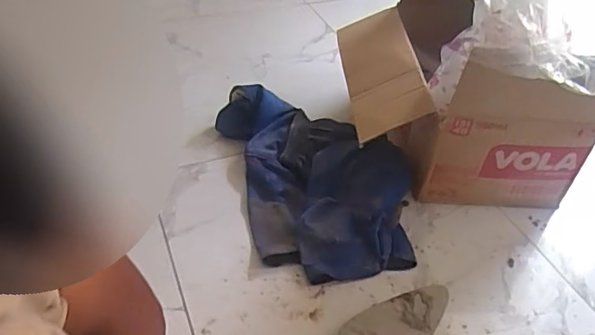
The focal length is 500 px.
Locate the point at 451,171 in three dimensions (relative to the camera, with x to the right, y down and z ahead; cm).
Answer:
(22.9, 0.6, 73.5)

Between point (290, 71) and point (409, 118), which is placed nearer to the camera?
point (409, 118)

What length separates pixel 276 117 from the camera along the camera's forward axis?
0.847 meters

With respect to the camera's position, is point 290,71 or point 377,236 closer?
point 377,236

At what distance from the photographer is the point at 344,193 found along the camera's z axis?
0.722m

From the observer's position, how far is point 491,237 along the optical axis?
2.425 ft

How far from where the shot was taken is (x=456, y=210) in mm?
776

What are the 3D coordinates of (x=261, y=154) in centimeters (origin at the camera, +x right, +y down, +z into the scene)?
(-5.8, -2.1, 80.1)

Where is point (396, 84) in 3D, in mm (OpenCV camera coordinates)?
(152, -129, 755)

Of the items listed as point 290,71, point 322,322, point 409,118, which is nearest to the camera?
point 322,322

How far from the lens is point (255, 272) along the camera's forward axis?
680mm

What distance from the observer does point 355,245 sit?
2.237 ft

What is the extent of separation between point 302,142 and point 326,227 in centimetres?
16.8

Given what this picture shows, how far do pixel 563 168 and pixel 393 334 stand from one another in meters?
0.365

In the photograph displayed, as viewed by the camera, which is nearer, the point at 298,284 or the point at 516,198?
the point at 298,284

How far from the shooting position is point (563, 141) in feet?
2.225

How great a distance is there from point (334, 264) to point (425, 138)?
0.709ft

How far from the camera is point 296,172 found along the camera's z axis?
772 mm

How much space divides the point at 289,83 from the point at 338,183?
12.36 inches

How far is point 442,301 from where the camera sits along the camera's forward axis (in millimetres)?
599

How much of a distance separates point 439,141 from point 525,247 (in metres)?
0.211

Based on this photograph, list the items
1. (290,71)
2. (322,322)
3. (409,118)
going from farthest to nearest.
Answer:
(290,71) > (409,118) > (322,322)

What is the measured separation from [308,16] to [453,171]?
2.001ft
